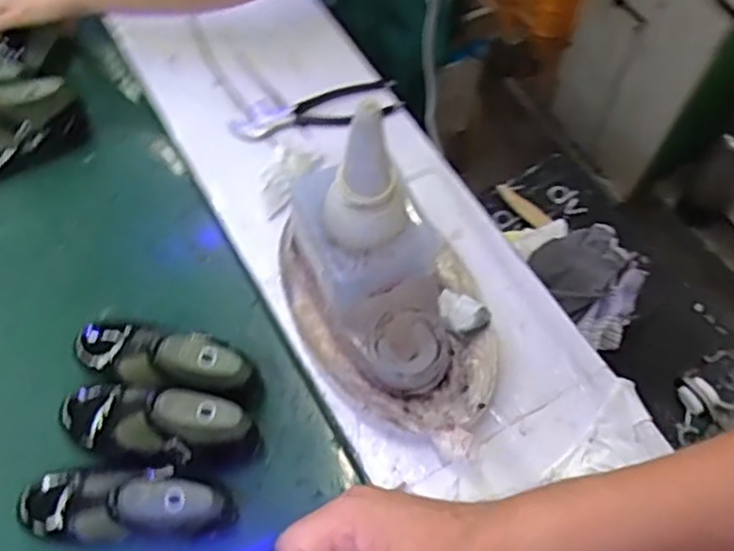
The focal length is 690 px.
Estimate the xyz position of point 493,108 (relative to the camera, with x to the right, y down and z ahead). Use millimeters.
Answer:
(313, -410, 1707)

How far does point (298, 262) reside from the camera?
709 millimetres

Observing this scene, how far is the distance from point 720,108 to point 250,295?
96.7 centimetres

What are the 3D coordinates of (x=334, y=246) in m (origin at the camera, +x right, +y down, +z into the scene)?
(-0.028, -0.025, 0.597)

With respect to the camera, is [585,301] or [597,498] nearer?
[597,498]

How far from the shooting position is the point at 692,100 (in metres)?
1.26

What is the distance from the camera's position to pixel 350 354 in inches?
26.18

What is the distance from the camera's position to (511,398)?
649 mm

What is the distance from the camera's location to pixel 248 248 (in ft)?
2.40

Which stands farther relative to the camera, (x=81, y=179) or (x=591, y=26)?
(x=591, y=26)

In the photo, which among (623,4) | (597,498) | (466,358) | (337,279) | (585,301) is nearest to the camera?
(597,498)

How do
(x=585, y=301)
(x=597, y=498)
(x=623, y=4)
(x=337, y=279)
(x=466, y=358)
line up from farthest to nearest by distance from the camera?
1. (x=623, y=4)
2. (x=585, y=301)
3. (x=466, y=358)
4. (x=337, y=279)
5. (x=597, y=498)

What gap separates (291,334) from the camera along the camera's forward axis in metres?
0.69

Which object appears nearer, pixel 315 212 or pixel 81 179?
pixel 315 212

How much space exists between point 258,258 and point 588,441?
1.207 feet

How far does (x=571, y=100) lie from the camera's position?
5.402ft

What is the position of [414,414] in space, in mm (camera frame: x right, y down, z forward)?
(43, 127, 632)

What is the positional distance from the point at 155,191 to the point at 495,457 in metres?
0.50

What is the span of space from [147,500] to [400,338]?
0.879 feet

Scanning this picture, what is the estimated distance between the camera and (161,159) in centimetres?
84.6

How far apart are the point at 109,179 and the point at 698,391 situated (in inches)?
28.40

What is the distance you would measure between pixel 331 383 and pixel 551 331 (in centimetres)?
22.3

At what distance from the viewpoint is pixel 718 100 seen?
124.8 cm
